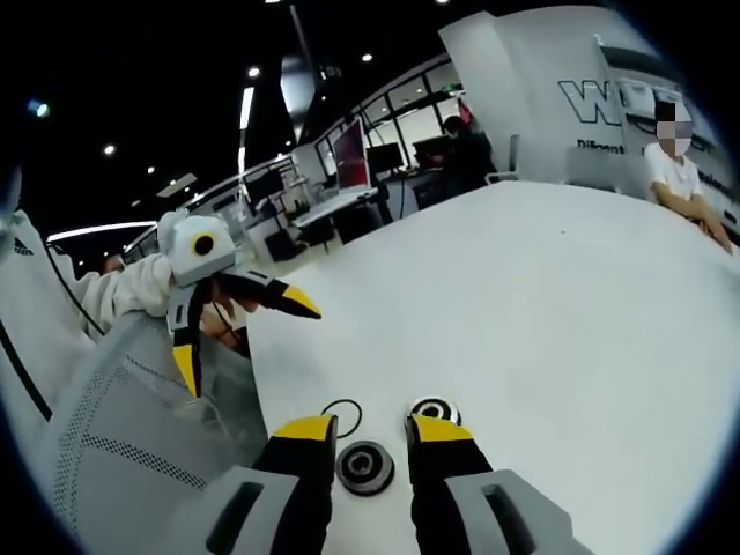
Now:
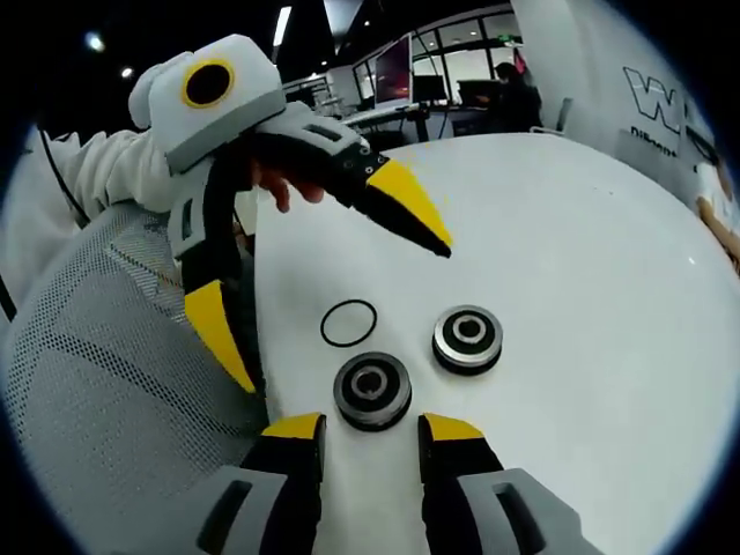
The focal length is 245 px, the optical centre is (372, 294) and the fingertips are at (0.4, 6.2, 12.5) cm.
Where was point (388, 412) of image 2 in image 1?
[377, 481]
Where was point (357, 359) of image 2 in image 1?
[350, 447]
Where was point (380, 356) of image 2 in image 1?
[367, 443]
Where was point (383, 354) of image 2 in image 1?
[368, 441]
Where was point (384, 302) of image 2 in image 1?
[366, 396]
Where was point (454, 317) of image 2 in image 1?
[419, 406]
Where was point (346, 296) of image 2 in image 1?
[335, 396]
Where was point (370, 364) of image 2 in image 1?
[360, 450]
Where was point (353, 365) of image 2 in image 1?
[347, 452]
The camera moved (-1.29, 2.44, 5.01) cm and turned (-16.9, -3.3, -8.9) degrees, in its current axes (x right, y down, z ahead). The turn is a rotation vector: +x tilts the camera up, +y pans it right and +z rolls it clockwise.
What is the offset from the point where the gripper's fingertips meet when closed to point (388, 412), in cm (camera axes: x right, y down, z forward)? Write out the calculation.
In image 1: (377, 481)
Lens distortion: too large to triangulate
Depth by eye ≈ 11.2 cm
Right of the camera ≈ 0.8 cm
Down from the camera ≈ 5.9 cm
From the fingertips = (right, down, depth) − fingertips = (0.8, 5.9, 11.2) − (0.4, 6.2, 12.5) = (0.4, -0.3, -1.3) cm
Between the fingers? yes
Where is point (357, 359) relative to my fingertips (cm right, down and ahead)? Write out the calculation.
In image 1: (350, 447)
Lens distortion: too large to triangulate
Depth by eye ≈ 13.8 cm
Right of the camera = (x − centre x) × depth / focal length = (357 − 372) × 13.8 / 245 = -0.8 cm
Down from the camera = (y − centre y) × depth / focal length = (359 − 294) × 13.8 / 245 = 3.7 cm
From the fingertips = (right, down, depth) − fingertips = (-0.8, 3.7, 13.8) − (0.4, 6.2, 12.5) = (-1.2, -2.5, 1.3) cm
Between the fingers? no
